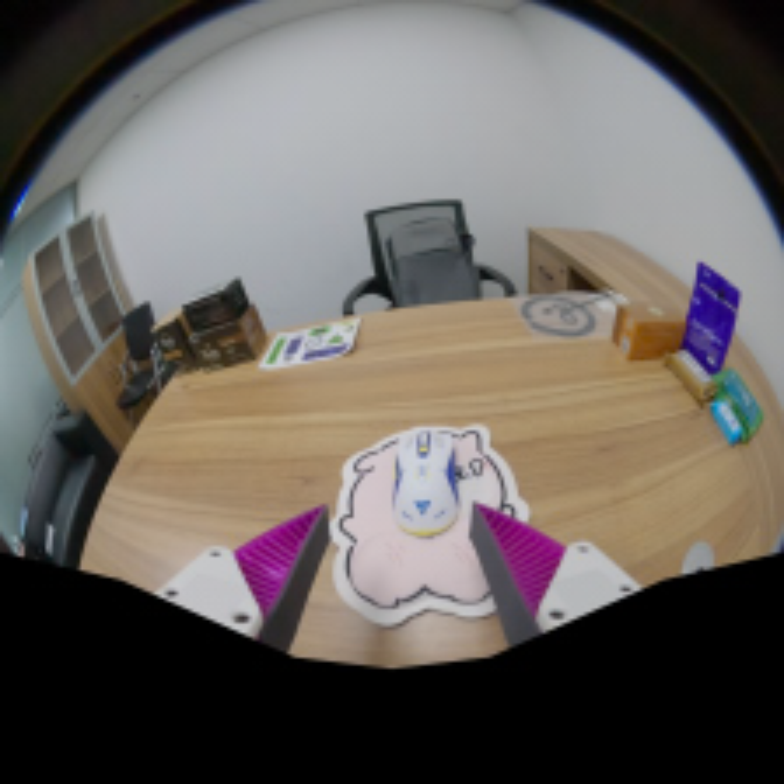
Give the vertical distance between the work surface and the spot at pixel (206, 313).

Its height is 131 mm.

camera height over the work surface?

It's 286 mm up.

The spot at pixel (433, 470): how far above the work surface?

Its height is 40 mm.

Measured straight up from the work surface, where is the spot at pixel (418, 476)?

Its height is 40 mm.

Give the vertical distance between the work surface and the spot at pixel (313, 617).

It's 0 mm up.

